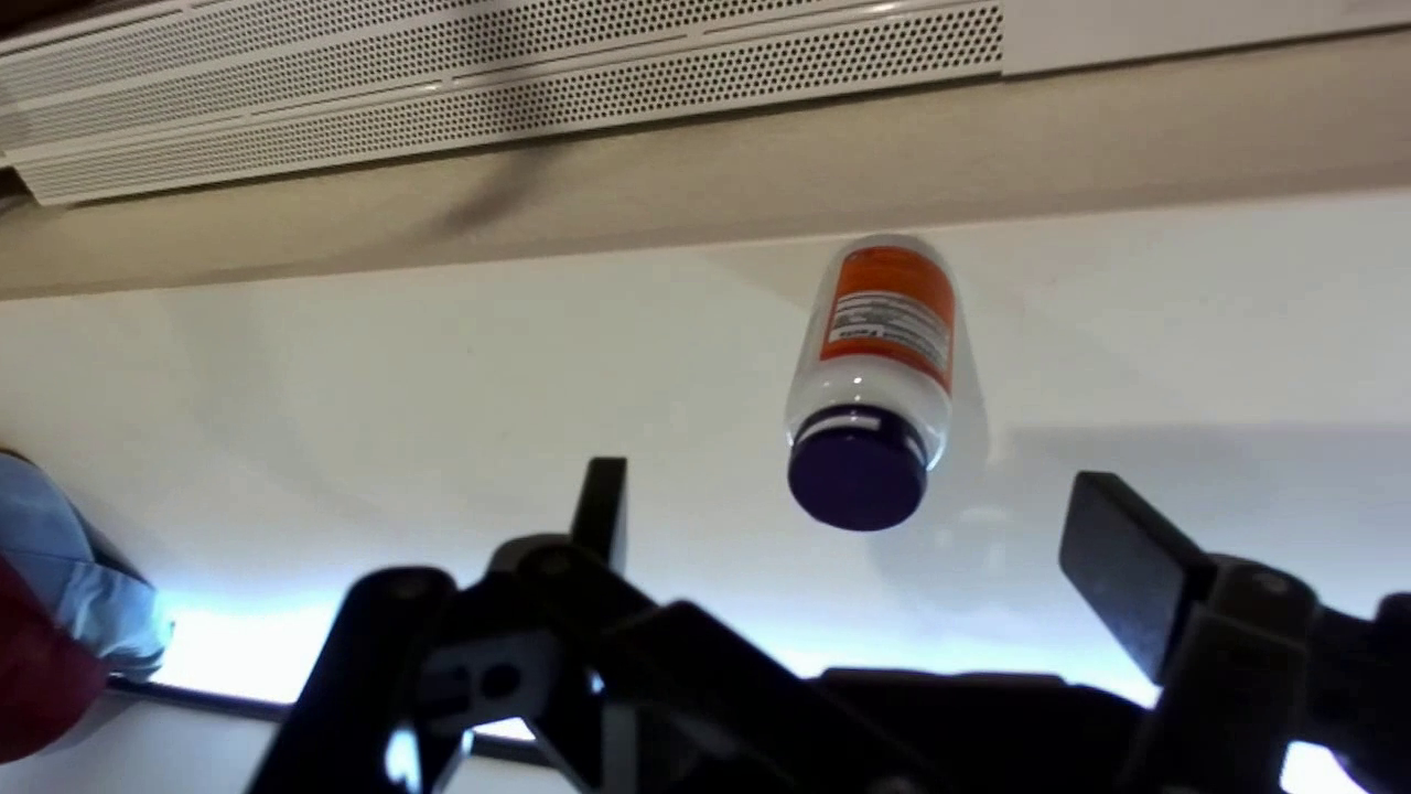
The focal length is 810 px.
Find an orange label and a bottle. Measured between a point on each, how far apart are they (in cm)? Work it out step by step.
Orange label: at (894, 299), depth ≈ 25.6 cm
Bottle: at (869, 393), depth ≈ 22.7 cm
Gap across the image ≈ 3.3 cm
Depth gap = 25.6 − 22.7 = 2.9 cm
Distance = √(gap across the image² + depth gap²) = √(3.3² + 2.9²) = 4.4 cm
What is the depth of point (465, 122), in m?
0.510
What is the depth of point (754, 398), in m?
0.363
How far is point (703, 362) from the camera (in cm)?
35.6
